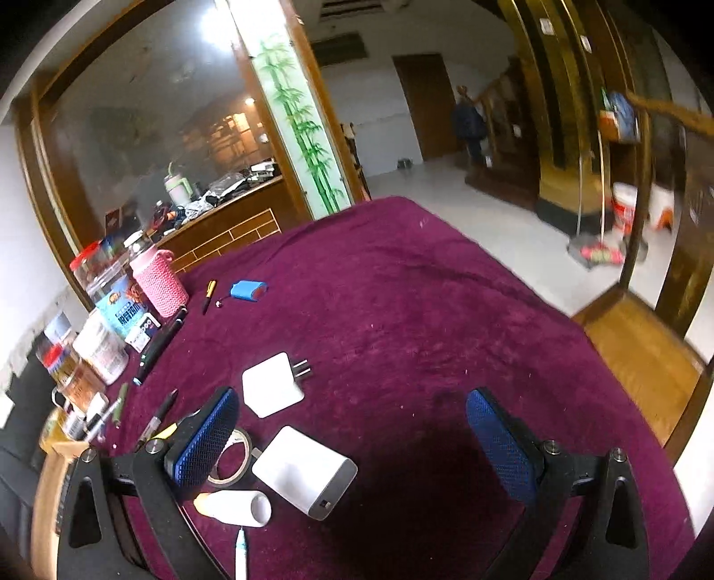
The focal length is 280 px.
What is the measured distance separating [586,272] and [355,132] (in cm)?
376.7

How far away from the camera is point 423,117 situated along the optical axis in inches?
145.05

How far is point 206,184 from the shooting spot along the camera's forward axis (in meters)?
1.101

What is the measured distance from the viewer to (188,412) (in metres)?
0.254

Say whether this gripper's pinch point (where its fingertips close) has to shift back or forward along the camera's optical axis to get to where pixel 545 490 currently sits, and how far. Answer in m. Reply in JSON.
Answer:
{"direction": "back", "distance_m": 0.084}

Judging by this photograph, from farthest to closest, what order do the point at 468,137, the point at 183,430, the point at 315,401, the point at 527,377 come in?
the point at 468,137 > the point at 315,401 > the point at 527,377 > the point at 183,430

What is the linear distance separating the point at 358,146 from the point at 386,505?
175.65 inches

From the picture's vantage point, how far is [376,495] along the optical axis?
0.147 meters

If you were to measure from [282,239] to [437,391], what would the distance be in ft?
1.601

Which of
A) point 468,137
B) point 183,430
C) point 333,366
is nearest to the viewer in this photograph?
point 183,430

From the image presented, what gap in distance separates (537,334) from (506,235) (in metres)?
1.853

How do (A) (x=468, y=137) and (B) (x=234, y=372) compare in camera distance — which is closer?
(B) (x=234, y=372)

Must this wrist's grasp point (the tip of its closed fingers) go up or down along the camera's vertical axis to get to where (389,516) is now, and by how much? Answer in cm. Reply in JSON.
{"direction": "down", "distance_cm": 9.3}

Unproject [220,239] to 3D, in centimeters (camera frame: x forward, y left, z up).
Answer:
(108.4, 58.3, 30.0)

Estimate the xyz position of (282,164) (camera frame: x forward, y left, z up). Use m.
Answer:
(1.017, 0.296, 0.601)

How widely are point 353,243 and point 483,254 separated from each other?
0.219m

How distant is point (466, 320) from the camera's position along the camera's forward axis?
0.792ft

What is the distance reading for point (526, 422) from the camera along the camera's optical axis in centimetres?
14.6

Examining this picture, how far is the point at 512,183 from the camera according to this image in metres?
2.100

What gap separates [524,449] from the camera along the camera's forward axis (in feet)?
0.202

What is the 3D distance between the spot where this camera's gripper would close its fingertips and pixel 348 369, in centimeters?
11.7

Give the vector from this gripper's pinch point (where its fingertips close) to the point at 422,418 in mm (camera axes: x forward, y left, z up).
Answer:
(53, -49, -44)

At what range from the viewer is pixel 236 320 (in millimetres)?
377

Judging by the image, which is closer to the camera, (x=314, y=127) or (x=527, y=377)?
(x=527, y=377)

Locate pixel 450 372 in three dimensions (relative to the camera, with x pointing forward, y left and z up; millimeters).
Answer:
(205, -78, -52)

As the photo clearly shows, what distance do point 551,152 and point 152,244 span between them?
218.2cm
